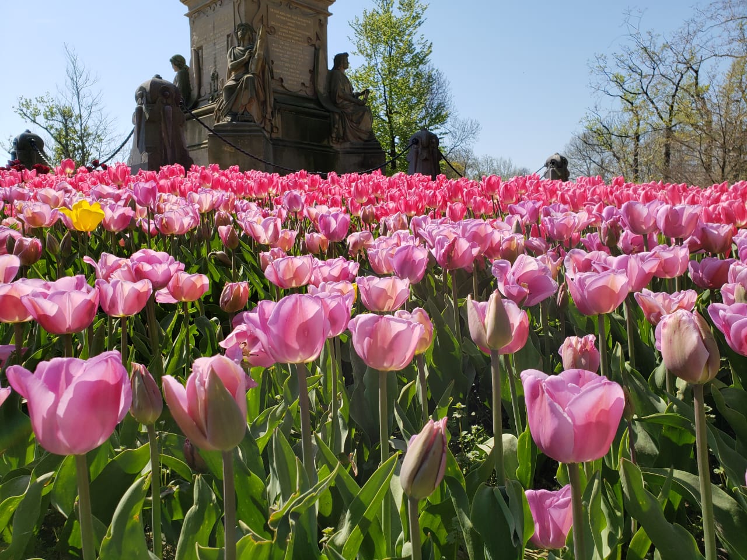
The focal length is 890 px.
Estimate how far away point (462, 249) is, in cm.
71.2
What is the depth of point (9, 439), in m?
0.66
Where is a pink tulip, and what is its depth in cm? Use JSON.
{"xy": [74, 400], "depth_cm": 58.2}
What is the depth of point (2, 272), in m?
0.68
